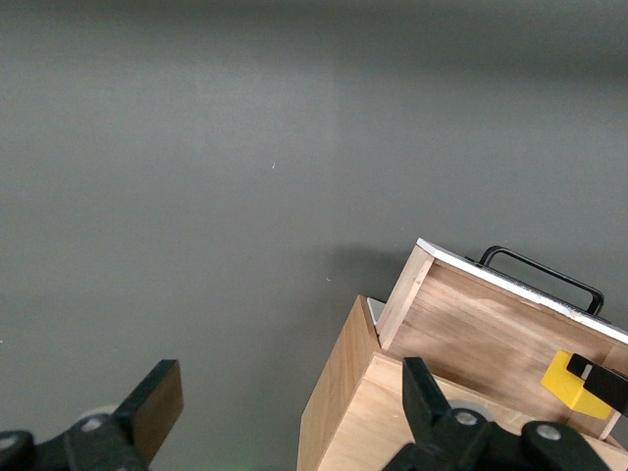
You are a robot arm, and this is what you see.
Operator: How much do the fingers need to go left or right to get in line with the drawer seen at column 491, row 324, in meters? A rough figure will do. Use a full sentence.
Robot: Centering the tool tip on the drawer seen at column 491, row 324 calls for a sideways translation of 0.25m right.
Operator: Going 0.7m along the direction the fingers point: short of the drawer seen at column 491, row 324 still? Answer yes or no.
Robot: No.
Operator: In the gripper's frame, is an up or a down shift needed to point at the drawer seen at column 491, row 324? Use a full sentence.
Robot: In the gripper's frame, pointing straight at the drawer seen at column 491, row 324 requires the gripper to move down.
